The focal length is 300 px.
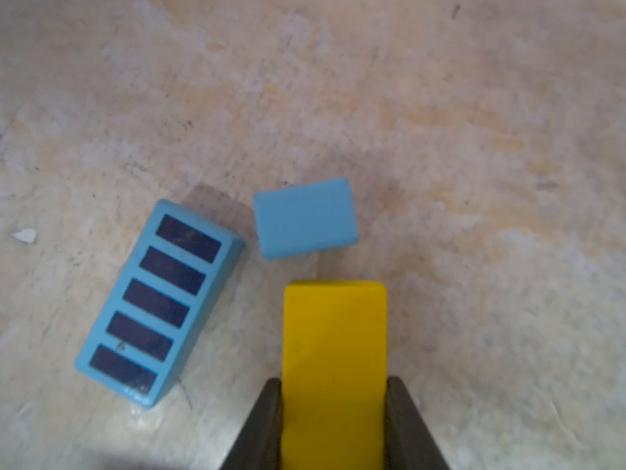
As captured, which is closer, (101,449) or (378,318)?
(378,318)

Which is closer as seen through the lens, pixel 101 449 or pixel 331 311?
pixel 331 311

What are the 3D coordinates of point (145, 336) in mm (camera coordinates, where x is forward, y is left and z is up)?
(100, 53, -31)

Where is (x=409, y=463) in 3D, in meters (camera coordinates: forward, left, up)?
(0.064, -0.021, -0.046)

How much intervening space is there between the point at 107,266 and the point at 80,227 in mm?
17

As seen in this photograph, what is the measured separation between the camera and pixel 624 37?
113 millimetres

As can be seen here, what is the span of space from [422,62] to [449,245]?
0.07 m

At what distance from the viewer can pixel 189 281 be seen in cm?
10.1

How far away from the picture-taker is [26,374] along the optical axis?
0.380 feet

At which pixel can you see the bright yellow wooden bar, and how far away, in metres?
(334,330), 0.084 metres

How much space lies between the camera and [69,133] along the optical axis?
0.391ft

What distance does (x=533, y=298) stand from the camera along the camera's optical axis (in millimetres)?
110

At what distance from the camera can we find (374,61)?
0.12 m

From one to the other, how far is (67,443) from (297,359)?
0.315ft

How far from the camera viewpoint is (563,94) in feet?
0.37

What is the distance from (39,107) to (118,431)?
11.8cm

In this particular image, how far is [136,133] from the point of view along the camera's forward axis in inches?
4.66
